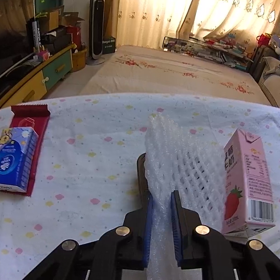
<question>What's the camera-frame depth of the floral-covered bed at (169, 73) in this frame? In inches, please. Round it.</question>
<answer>The camera is 61 in from the floral-covered bed at (169, 73).</answer>
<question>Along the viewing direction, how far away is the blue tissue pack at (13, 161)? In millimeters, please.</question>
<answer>Depth: 153 mm.</answer>
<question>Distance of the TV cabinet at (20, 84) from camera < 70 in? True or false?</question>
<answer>True</answer>
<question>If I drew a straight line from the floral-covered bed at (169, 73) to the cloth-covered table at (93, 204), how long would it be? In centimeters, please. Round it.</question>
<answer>Estimated: 158 cm.</answer>
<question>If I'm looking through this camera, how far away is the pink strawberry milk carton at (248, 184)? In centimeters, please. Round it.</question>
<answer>About 14 cm from the camera.</answer>
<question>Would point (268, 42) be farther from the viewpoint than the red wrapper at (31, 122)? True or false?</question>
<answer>True</answer>
